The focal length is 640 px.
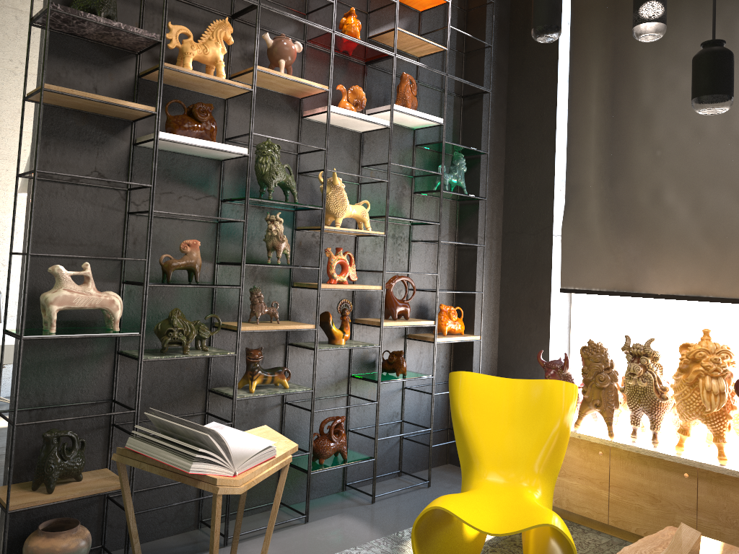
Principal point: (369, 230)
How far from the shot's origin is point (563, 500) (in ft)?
12.1

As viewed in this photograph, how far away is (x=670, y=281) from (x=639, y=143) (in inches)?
35.5

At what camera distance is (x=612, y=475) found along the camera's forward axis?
3.48m

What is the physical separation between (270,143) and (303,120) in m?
0.48

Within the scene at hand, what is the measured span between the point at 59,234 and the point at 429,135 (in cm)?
260

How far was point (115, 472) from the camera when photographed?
304 centimetres

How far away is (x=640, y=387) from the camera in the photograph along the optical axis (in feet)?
11.2

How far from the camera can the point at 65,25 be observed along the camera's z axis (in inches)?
111

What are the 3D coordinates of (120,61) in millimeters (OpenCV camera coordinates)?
(-1203, -816, 3080)

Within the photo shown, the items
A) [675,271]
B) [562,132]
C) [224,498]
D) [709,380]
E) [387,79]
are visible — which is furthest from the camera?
[562,132]

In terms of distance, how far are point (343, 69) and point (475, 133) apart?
48.3 inches

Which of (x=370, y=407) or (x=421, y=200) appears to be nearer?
(x=370, y=407)

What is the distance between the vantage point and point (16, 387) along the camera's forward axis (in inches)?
99.0

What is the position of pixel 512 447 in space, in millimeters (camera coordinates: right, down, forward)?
(700, 1065, 3134)

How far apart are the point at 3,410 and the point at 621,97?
395cm

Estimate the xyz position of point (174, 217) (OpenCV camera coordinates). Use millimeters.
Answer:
(-994, -68, 3249)

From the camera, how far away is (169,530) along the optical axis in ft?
10.6

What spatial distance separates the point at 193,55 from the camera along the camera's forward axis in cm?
313

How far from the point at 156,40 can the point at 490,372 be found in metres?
3.25

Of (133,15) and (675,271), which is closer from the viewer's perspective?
(133,15)

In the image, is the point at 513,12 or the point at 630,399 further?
the point at 513,12

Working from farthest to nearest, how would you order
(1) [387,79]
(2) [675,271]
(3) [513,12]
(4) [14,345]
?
(3) [513,12] > (1) [387,79] > (2) [675,271] > (4) [14,345]

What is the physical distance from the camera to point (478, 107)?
15.6 feet
